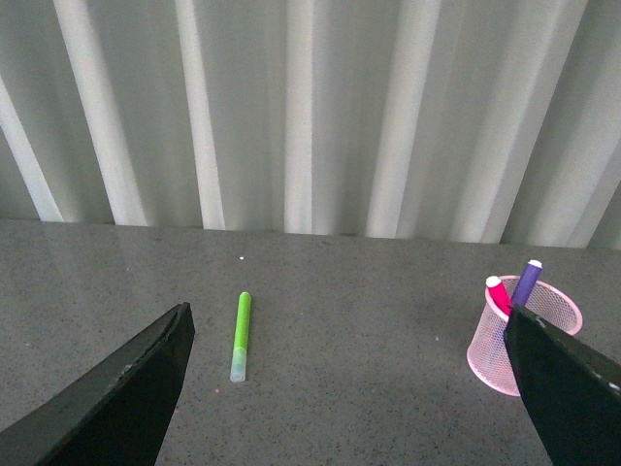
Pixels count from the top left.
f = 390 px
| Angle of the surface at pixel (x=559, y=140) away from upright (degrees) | 4 |
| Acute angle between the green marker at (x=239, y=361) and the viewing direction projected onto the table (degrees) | 5 |
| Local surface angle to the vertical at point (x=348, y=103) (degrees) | 2 |
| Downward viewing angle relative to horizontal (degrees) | 30 |
